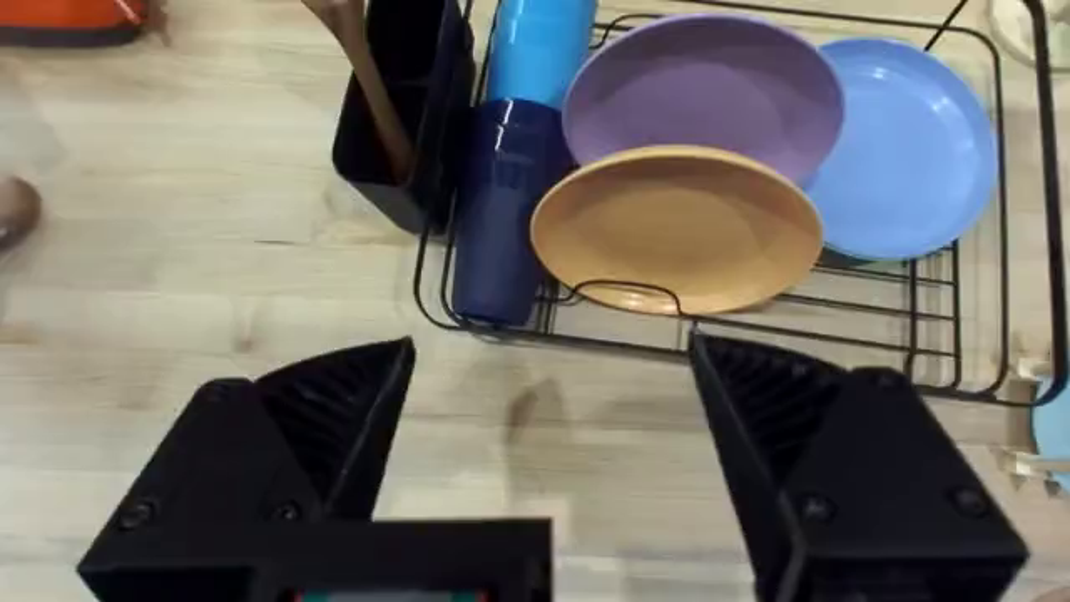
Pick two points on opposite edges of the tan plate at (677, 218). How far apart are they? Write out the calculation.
Actual span ≈ 16.8 cm
Opposite edges: (545, 196), (816, 256)
Span in the image = sqrt((816 - 545)^2 + (256 - 196)^2) = 278 px
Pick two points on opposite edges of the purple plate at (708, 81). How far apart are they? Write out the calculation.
Actual span ≈ 16.1 cm
Opposite edges: (574, 82), (842, 105)
Span in the image = sqrt((842 - 574)^2 + (105 - 82)^2) = 269 px
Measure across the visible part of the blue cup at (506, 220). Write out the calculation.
Actual span ≈ 15.0 cm
Opposite edges: (488, 321), (529, 103)
Span in the image = sqrt((529 - 488)^2 + (321 - 103)^2) = 222 px
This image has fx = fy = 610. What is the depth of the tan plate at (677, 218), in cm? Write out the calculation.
Depth = focal length * actual span / span in the image = 610 * 16.8 / 278 = 36.9 cm
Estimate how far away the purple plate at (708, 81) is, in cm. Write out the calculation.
Depth = focal length * actual span / span in the image = 610 * 16.1 / 269 = 36.5 cm
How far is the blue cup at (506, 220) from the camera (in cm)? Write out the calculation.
Depth = focal length * actual span / span in the image = 610 * 15.0 / 222 = 41.2 cm
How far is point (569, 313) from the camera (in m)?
0.474
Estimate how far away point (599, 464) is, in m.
0.446
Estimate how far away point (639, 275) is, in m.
0.435
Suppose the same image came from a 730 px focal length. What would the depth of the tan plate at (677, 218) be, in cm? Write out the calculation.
Depth = focal length * actual span / span in the image = 730 * 16.8 / 278 = 44.1 cm
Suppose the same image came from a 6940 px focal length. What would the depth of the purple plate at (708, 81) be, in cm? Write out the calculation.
Depth = focal length * actual span / span in the image = 6940 * 16.1 / 269 = 415.4 cm
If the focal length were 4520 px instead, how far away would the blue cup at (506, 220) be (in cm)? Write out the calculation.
Depth = focal length * actual span / span in the image = 4520 * 15.0 / 222 = 305.4 cm
